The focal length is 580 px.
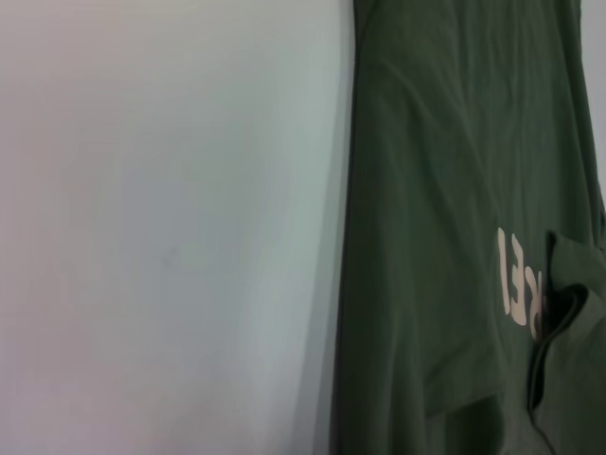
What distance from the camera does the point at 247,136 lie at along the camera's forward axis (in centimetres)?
16.8

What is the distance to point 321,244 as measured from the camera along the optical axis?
7.55 inches

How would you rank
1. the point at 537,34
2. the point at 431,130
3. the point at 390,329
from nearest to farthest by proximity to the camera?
the point at 390,329, the point at 431,130, the point at 537,34

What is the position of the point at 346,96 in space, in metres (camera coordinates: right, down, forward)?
(0.018, -0.051, 0.216)

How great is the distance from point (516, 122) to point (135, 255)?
1.071 feet

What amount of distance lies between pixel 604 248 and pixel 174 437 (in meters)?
0.469

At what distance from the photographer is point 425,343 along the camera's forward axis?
23.0 centimetres

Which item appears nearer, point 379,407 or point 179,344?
point 179,344

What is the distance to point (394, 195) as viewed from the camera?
209 mm

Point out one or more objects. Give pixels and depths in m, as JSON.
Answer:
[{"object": "shirt", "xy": [446, 237], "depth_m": 0.245}]

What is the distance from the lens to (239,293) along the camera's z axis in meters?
0.157

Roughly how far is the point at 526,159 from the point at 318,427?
0.291 metres

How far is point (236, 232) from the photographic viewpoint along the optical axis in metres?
0.159

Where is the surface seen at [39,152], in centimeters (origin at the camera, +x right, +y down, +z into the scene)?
(-5.1, -1.6, 11.6)

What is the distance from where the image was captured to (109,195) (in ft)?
0.419

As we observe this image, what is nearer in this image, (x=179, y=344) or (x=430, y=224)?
(x=179, y=344)

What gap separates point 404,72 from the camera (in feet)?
0.749

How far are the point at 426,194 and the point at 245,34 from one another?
0.103 m
